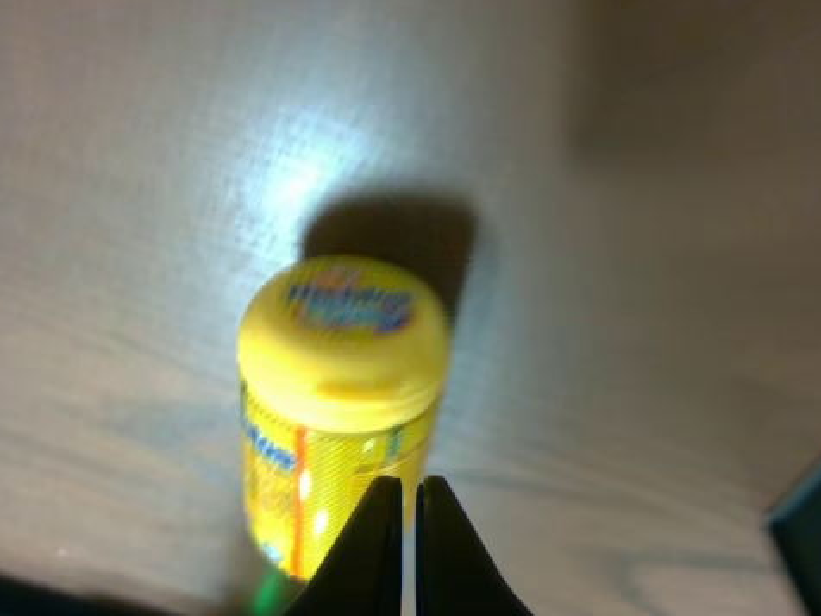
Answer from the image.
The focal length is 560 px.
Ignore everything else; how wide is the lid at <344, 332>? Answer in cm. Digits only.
4.9

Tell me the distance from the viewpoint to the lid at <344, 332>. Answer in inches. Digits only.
5.0

